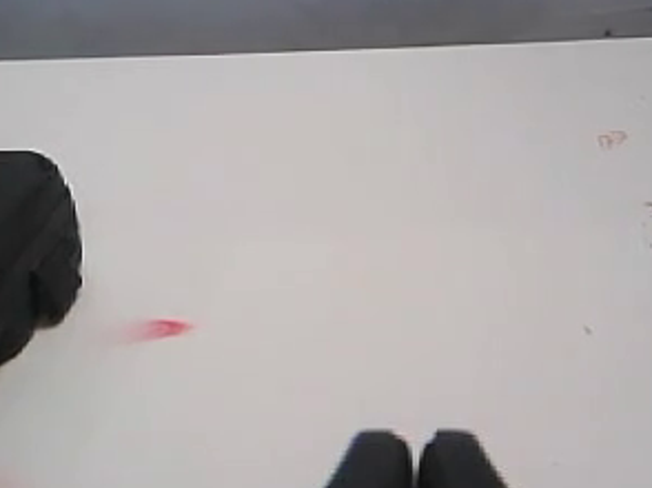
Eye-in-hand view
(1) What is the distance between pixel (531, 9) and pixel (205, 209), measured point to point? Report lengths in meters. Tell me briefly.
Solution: Straight-line distance, pixel (531, 9) to pixel (205, 209): 0.520 m.
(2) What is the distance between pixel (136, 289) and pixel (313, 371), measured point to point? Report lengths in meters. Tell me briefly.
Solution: Straight-line distance, pixel (136, 289) to pixel (313, 371): 0.105 m.
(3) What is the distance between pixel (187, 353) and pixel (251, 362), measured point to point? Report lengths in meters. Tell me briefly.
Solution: Straight-line distance, pixel (187, 353) to pixel (251, 362): 0.029 m.
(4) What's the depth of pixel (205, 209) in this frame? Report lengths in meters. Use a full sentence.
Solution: In this image, the depth of pixel (205, 209) is roughly 0.546 m.
